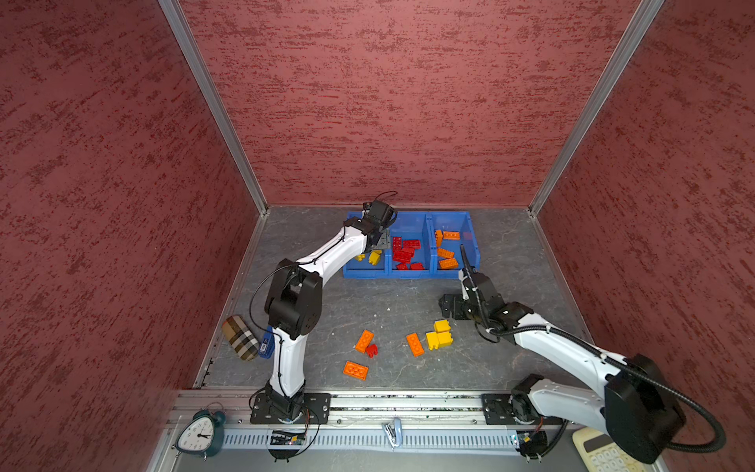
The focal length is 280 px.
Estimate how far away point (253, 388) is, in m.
0.811
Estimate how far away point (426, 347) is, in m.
0.863
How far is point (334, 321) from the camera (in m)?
0.919
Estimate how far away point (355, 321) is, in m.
0.923
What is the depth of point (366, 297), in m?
0.973
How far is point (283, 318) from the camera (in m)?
0.538
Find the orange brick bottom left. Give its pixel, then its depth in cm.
(358, 371), 80.9 cm
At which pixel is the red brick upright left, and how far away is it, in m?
(411, 244), 1.092 m
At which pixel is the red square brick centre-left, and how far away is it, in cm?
(403, 252), 106.4 cm
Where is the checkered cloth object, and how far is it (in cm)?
(247, 346), 83.6 cm
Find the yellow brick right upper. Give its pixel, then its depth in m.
(441, 326), 0.883 m
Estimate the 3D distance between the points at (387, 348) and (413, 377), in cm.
11.2
